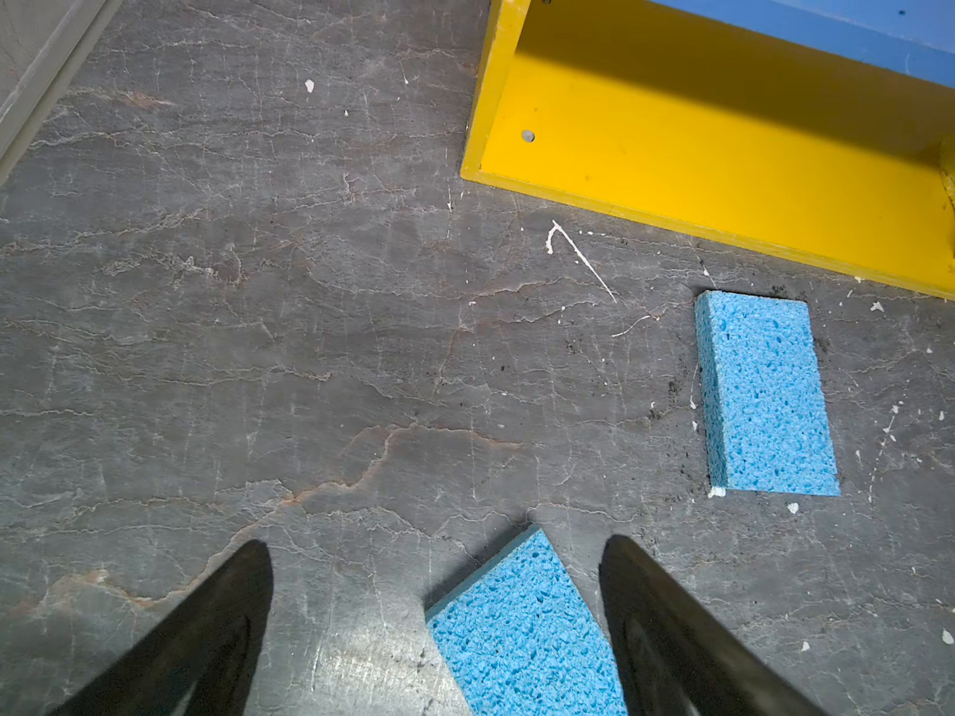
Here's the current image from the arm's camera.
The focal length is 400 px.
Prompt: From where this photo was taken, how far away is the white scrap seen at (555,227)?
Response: 0.287 m.

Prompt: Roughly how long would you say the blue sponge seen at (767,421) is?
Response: 0.119 m.

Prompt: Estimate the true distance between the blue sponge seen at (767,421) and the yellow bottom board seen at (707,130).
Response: 0.206 m.

